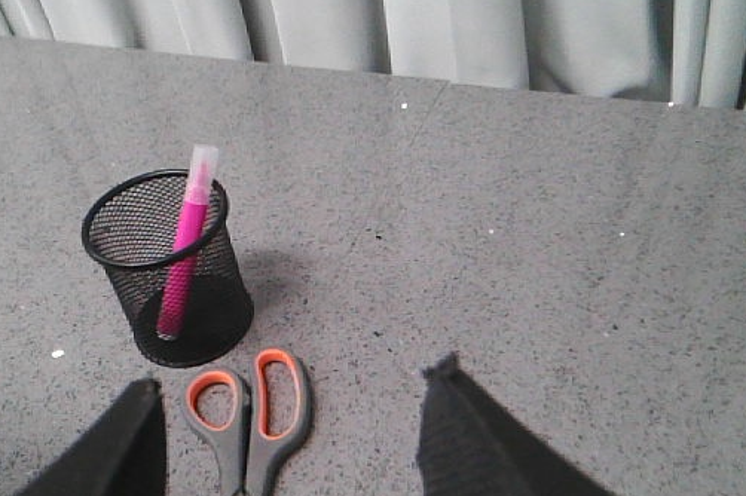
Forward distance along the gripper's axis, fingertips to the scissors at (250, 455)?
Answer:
That'd be 23.5 cm.
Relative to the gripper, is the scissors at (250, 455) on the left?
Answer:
Yes.
